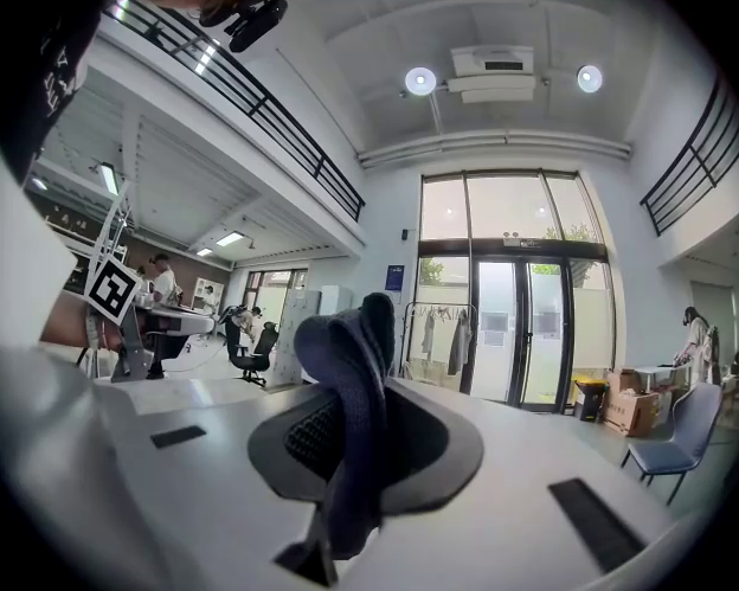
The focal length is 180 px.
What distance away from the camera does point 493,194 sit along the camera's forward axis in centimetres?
258.7

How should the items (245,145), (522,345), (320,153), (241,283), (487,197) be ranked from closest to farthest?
1. (245,145)
2. (522,345)
3. (320,153)
4. (487,197)
5. (241,283)

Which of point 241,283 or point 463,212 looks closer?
point 463,212

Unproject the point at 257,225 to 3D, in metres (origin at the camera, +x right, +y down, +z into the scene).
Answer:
(-2.113, -1.311, 2.966)

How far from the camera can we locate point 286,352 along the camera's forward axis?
305.2cm

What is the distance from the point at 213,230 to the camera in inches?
122.05

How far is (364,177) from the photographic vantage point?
3.677m

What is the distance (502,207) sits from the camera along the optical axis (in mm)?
2475

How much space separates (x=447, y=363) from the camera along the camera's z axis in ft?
7.990

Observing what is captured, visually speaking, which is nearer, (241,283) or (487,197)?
(487,197)

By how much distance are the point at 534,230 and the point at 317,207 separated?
3335mm

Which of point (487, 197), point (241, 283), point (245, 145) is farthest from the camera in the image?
point (241, 283)

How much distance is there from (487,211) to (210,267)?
7109 mm

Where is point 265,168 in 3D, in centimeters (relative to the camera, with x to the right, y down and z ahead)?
(-108.9, -131.9, 150.2)

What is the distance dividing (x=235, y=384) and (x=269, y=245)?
4079 mm

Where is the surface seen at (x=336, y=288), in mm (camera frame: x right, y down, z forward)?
(-525, -114, 2876)

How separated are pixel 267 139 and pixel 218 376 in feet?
11.291

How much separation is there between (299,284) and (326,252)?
120.0 centimetres

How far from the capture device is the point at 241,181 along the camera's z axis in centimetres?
181.4

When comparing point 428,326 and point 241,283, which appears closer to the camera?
point 428,326

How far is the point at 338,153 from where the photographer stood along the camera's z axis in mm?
2842

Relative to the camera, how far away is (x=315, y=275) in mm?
3713

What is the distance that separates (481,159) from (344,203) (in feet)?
8.969
